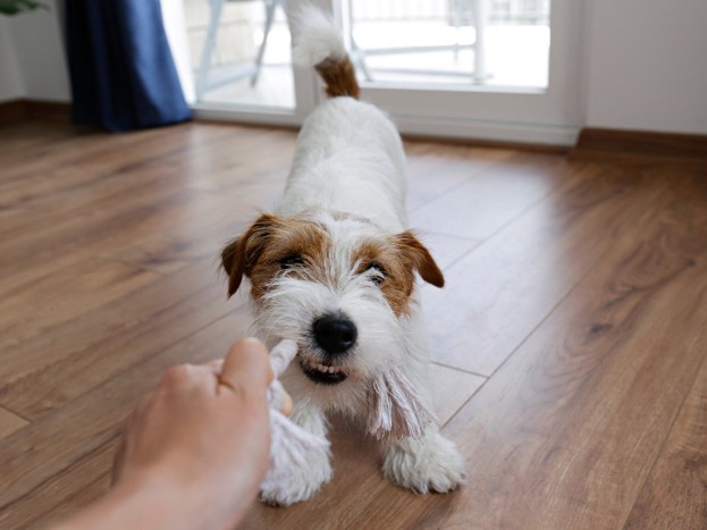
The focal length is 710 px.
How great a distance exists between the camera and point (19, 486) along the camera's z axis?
1174 mm

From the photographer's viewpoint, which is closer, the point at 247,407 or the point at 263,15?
the point at 247,407

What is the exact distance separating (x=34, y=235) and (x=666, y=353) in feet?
6.50

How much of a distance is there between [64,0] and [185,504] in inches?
160

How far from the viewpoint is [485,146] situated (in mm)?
3044

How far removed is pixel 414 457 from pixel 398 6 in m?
2.85

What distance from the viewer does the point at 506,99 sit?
9.67 ft

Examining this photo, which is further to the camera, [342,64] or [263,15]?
[263,15]

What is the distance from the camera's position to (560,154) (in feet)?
9.37

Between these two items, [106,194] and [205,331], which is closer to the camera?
[205,331]

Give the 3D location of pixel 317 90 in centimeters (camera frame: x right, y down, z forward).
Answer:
(-18, -85, 344)

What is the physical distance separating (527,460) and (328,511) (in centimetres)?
34

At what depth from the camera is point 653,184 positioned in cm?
243

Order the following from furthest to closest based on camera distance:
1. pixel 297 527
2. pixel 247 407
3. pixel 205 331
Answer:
pixel 205 331, pixel 297 527, pixel 247 407

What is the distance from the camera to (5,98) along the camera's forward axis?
4.43 m

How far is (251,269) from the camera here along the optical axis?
118cm

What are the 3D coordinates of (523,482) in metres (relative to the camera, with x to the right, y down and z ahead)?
(0.27, 0.34, 1.11)

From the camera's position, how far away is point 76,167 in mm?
3227

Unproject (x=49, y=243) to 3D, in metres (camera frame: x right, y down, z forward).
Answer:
(-0.99, -0.07, 2.30)

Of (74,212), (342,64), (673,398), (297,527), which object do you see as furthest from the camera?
(74,212)

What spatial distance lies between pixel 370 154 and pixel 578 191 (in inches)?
42.3

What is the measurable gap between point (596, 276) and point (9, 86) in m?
4.01

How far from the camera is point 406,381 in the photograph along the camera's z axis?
1079mm
